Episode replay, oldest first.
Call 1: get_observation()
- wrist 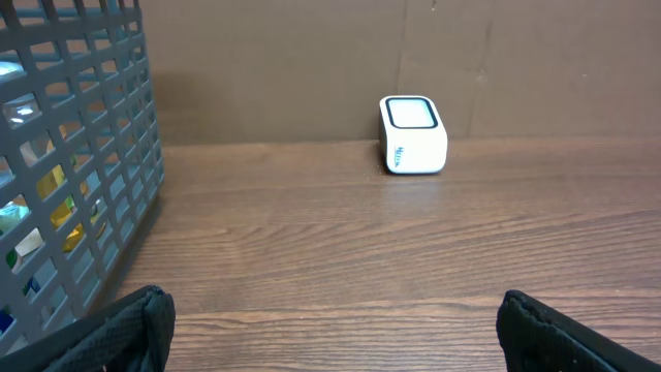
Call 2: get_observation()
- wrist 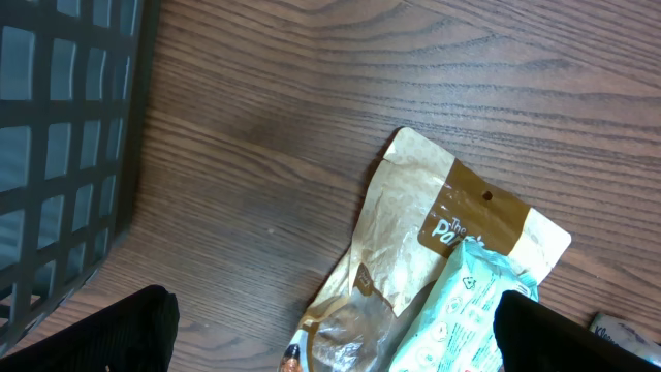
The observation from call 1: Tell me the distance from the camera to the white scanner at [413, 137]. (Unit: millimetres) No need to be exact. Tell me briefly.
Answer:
Estimated at 485 millimeters.
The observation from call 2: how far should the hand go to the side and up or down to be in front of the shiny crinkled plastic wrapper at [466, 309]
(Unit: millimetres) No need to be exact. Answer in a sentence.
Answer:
Move the gripper 87 millimeters to the right and 92 millimeters down.
